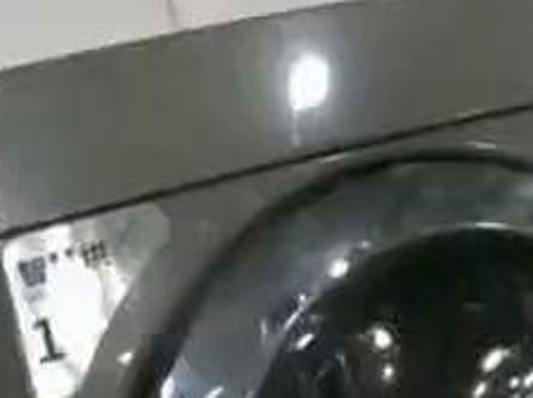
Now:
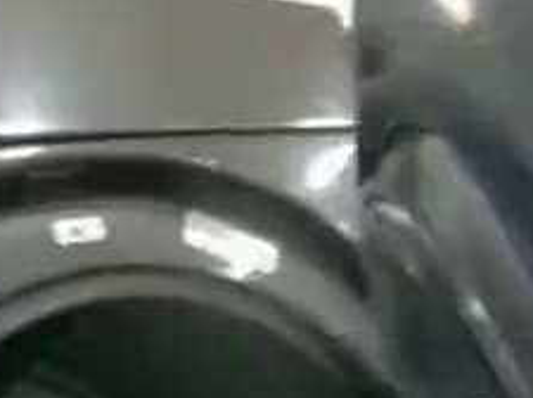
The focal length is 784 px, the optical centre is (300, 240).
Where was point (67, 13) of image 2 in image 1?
[351, 34]
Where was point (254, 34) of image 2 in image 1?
[512, 13]
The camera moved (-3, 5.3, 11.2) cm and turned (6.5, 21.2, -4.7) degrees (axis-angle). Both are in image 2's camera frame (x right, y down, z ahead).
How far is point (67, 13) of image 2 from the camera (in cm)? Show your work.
In image 1: (351, 34)
Lens distortion: small
With the camera's turn undone = (351, 34) rotated by (-6.5, -21.2, 4.7) degrees = (69, 114)
Shift in y = 114 - 13 = 101 px
Pixels from centre = 114 - 240 = -126 px
Depth = (focal length * move down - pixels from centre * move ahead) / shift = (784 * 5.3 - (-126) * 11.2) / 101 = (4155.2 - (-1411.2)) / 101 = 5566.4 / 101 = 55.1 cm
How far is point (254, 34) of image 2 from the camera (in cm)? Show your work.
In image 1: (512, 13)
Lens distortion: small
With the camera's turn undone = (512, 13) rotated by (-6.5, -21.2, 4.7) degrees = (228, 119)
Shift in y = 119 - 34 = 85 px
Pixels from centre = 119 - 240 = -121 px
Depth = (focal length * move down - pixels from centre * move ahead) / shift = (784 * 5.3 - (-121) * 11.2) / 85 = (4155.2 - (-1355.2)) / 85 = 5510.4 / 85 = 64.8 cm
